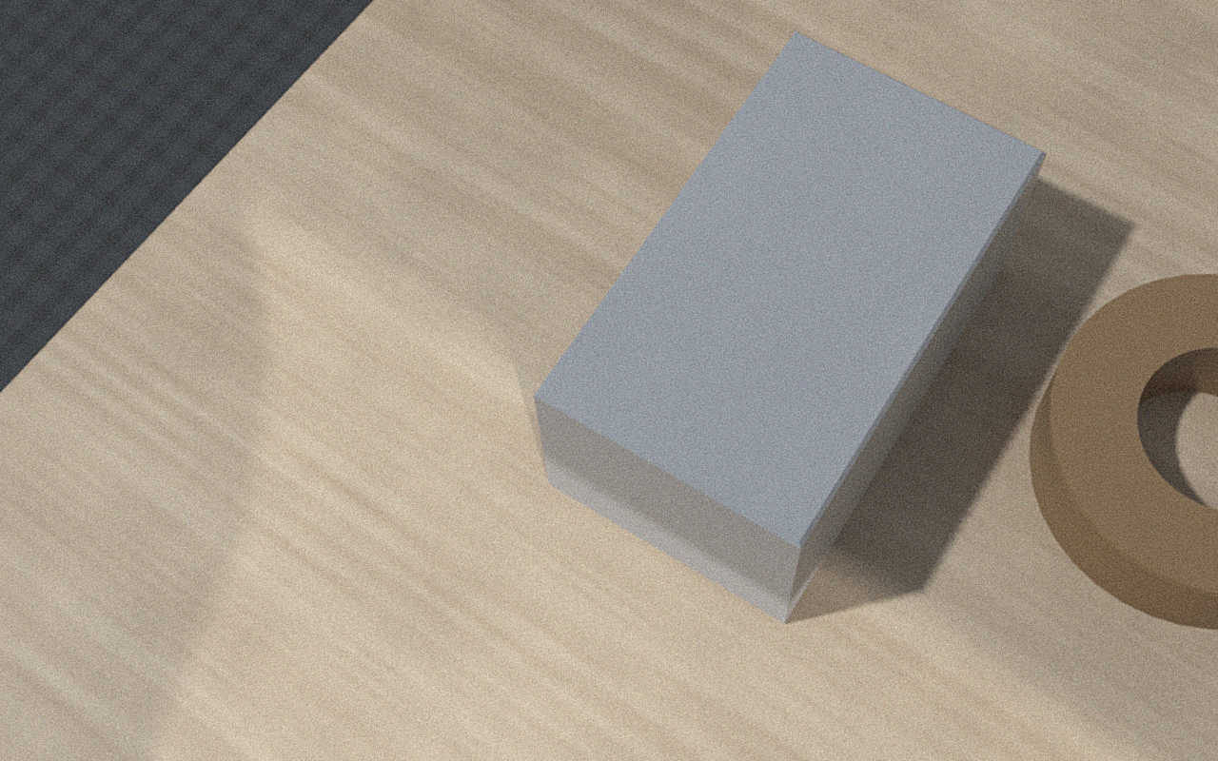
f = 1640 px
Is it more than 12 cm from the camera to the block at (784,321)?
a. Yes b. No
a
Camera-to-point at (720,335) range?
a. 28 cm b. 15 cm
a
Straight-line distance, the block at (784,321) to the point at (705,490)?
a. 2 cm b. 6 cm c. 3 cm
c
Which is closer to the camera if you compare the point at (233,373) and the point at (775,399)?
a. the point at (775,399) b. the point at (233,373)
a
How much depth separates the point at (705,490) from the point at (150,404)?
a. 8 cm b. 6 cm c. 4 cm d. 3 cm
b
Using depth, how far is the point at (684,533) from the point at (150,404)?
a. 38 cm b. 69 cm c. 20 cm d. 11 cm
d
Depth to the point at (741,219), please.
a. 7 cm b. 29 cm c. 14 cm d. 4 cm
b
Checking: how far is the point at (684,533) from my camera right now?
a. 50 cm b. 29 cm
b
